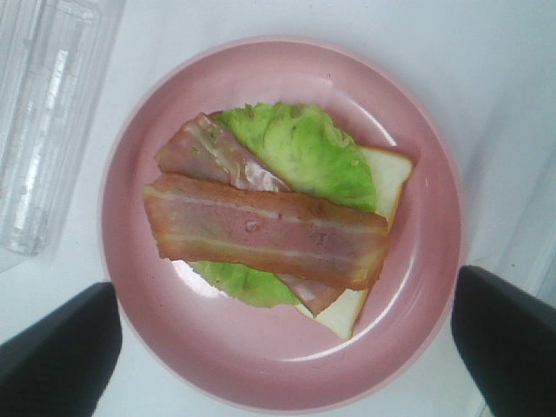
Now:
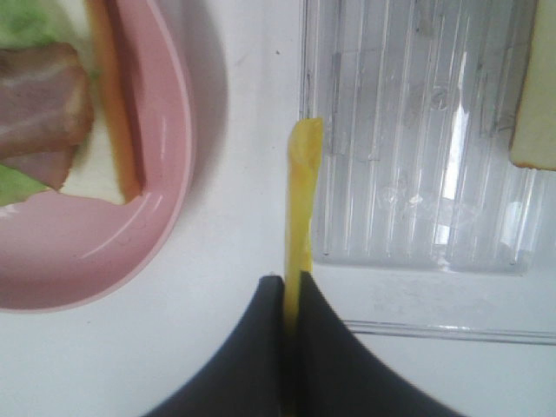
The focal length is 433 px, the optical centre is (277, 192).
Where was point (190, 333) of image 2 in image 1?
out of view
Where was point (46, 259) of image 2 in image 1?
[237, 350]
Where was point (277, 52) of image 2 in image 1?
[513, 265]
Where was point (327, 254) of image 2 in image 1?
out of view
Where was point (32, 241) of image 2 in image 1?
[229, 328]
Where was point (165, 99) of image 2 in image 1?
[405, 265]
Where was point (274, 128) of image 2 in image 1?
hidden
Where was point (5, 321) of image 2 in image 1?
[161, 386]
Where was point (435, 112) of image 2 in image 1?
out of view
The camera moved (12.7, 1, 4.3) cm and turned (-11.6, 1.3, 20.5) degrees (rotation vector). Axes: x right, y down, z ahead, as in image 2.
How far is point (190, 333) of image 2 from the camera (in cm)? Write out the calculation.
Match in image 1: out of view, so can't triangulate
Depth ≈ 27.4 cm
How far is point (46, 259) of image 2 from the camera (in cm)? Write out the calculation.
Match in image 1: (237, 350)
Lens distortion: small
Corrected for the turn = (237, 350) rotated by (11.6, -1.3, -20.5) degrees = (270, 263)
Shift in x = 270 − 46 = 224 px
Pixels from centre = 270 − 277 = -7 px
Depth = (focal length × move right − pixels from centre × move ahead) / shift = (433 × 12.7 − (-7) × 4.3) / 224 = (5499.1 − (-30.1)) / 224 = 5529.2 / 224 = 24.7 cm
